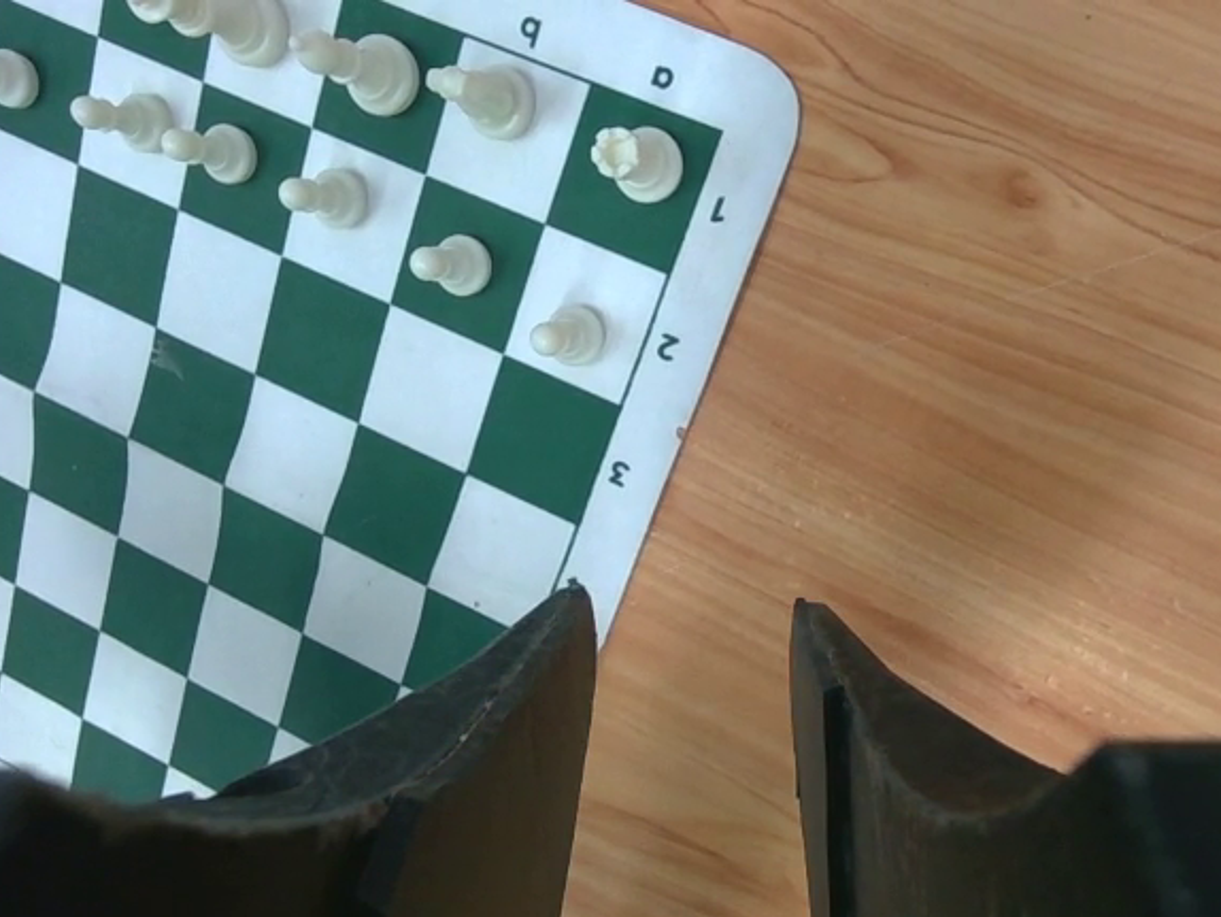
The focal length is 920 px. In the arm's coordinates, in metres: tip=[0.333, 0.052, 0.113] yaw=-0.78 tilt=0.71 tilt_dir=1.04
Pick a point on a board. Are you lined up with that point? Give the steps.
Board: pixel (228, 469)
Where the gripper would land if it went straight down: (785, 503)
Offset right in the picture ≈ -0.175 m
Offset up in the picture ≈ 0.006 m
Picture right, in the arm's axes = (cos(yaw), sin(yaw)) = (cos(-0.78), sin(-0.78)) = (0.711, -0.703)
Picture up, in the arm's axes = (-sin(yaw), cos(yaw)) = (0.703, 0.711)
Move = offset right × picture right + offset up × picture up = -0.175 × (0.711, -0.703) + 0.006 × (0.703, 0.711) = (-0.120, 0.127) m
New position = tip + move = (0.333, 0.052) + (-0.120, 0.127) = (0.213, 0.179) m
Length of the move = √((-0.120)² + 0.127²) = 0.175 m
Lined up (within 0.02 m)? 0.175 ≥ 0.02, so no
